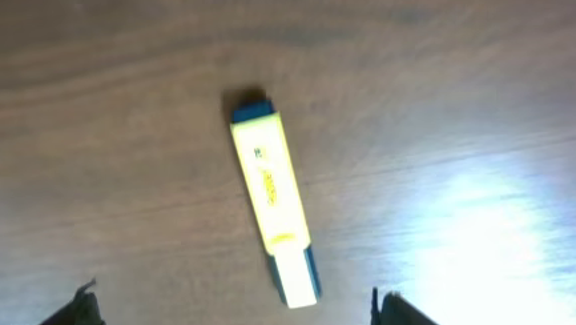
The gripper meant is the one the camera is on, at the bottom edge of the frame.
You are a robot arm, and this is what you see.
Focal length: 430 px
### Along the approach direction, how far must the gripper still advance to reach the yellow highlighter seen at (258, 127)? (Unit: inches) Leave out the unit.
5.3

